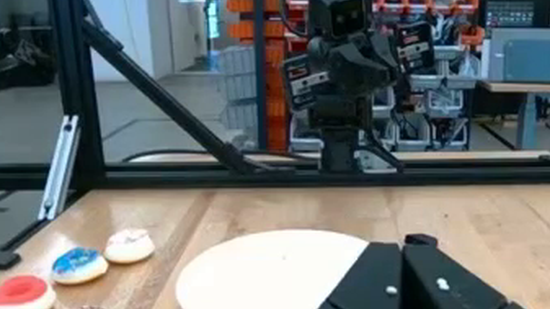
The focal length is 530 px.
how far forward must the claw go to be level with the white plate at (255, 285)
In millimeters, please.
roughly 322 mm
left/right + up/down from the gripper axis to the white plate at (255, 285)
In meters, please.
left 0.098 m; down 0.220 m
